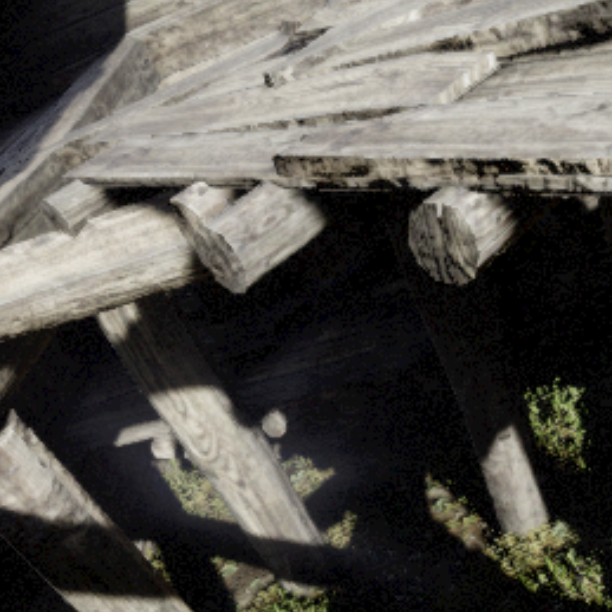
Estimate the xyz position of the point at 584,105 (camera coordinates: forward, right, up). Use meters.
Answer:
(1.92, 0.69, 0.47)

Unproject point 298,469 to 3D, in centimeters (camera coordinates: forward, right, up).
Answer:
(1047, -9, -236)

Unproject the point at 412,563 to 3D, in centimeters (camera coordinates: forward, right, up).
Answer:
(783, 117, -284)

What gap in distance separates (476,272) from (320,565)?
6.59 m

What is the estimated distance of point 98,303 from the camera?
3.64 meters

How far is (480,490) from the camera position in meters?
8.48

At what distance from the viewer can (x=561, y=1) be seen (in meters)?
2.49

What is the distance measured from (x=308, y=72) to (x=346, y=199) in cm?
99

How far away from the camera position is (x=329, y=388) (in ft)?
23.7

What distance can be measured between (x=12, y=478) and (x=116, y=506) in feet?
18.7

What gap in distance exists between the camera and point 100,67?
7.08 meters

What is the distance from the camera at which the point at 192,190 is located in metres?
2.80

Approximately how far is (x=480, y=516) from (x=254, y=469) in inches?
112

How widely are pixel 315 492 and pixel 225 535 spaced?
1330 millimetres

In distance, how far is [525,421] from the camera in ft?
22.0

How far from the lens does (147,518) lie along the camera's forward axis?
10.2 meters

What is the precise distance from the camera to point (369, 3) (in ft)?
14.7
